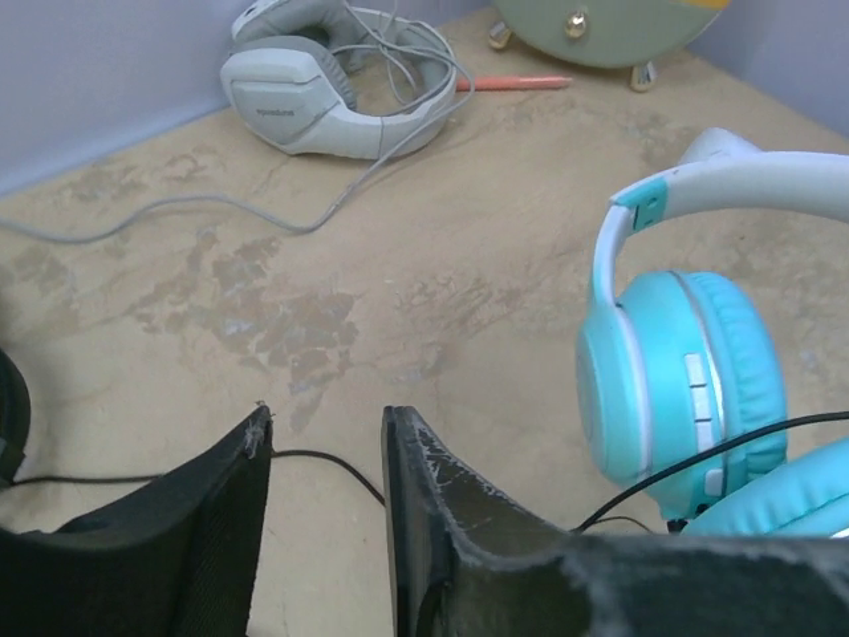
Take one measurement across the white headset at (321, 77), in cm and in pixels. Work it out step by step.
Real span ~ 20.2 cm
Edge pixels: (220, 71), (455, 86)
Apparent span = sqrt((455 - 220)**2 + (86 - 71)**2) = 235 px
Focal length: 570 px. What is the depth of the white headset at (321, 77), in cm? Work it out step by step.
Distance = focal length * real span / apparent span = 570 * 20.2 / 235 = 49.0 cm
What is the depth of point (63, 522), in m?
0.34
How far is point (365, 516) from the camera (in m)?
0.34
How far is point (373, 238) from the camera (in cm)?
46.7
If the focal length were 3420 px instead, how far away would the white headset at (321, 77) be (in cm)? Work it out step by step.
Distance = focal length * real span / apparent span = 3420 * 20.2 / 235 = 294.0 cm
